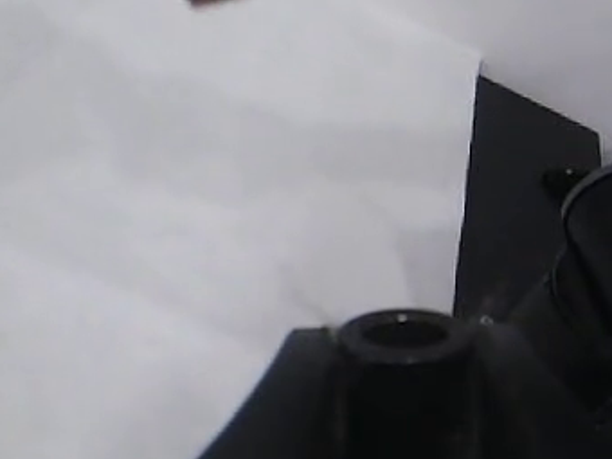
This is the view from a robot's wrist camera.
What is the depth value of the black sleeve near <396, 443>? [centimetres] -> Around 10.3 cm
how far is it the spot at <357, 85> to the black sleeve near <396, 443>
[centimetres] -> Around 53.8 cm
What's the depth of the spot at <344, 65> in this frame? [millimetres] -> Around 633 mm
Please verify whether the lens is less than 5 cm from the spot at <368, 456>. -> No
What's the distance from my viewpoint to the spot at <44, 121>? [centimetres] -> Around 49.9 cm
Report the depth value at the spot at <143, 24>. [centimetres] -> Around 57.8 cm
